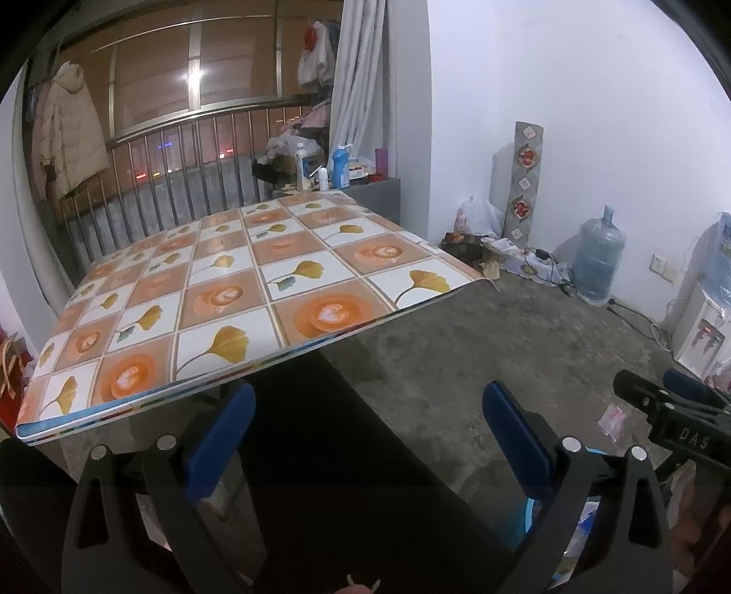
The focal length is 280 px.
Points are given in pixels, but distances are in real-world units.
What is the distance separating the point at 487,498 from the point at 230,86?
2.92m

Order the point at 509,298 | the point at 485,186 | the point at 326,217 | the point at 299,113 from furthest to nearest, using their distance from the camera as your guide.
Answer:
1. the point at 299,113
2. the point at 485,186
3. the point at 509,298
4. the point at 326,217

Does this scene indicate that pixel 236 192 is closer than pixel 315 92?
No

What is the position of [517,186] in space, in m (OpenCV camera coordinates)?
(0.773, -0.623, 1.189)

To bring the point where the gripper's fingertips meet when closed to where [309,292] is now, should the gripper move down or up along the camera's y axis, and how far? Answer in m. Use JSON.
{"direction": "up", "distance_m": 0.052}

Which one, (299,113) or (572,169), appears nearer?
(572,169)

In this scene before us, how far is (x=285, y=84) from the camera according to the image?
187.2 centimetres

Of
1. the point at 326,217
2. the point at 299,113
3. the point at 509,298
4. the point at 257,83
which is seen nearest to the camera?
the point at 326,217

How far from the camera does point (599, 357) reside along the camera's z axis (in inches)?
28.16

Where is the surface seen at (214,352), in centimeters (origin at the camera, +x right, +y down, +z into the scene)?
(-11.8, 3.3, 20.1)

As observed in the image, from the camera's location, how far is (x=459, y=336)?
0.86 metres

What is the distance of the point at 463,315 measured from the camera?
3.121ft

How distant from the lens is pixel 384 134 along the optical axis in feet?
4.49

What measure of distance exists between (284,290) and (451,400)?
1.763ft

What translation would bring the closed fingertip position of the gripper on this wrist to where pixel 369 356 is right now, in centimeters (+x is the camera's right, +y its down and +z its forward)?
(1.4, 9.6, 67.4)

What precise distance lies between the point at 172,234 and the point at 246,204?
191.8 cm

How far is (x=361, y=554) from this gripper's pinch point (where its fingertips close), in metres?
0.13

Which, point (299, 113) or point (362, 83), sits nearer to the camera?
point (362, 83)

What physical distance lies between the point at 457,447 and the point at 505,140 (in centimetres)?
157.8

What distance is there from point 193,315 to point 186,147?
8.094 feet

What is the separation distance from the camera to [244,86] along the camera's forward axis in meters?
1.71

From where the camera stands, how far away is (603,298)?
986mm

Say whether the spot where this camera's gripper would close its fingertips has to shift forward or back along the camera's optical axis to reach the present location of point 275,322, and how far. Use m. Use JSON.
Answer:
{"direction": "forward", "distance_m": 0.102}

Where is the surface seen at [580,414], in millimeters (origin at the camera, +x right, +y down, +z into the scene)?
(569, 276, 554)

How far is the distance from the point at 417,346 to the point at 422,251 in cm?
53.9

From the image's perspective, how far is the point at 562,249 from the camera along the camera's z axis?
1212 mm

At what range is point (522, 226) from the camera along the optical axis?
1.27 meters
